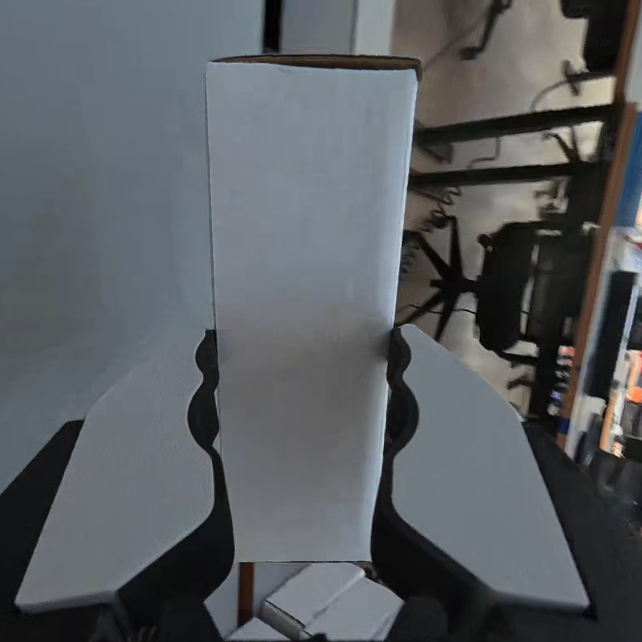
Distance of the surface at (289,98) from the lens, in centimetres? 12.1 centimetres
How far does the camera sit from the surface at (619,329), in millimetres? 1459 millimetres
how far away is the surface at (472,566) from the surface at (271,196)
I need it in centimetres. 9.8 centimetres
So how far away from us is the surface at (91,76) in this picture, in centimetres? 25.5 centimetres
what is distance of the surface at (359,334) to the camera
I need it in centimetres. 13.3 centimetres
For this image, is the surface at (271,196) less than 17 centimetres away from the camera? Yes
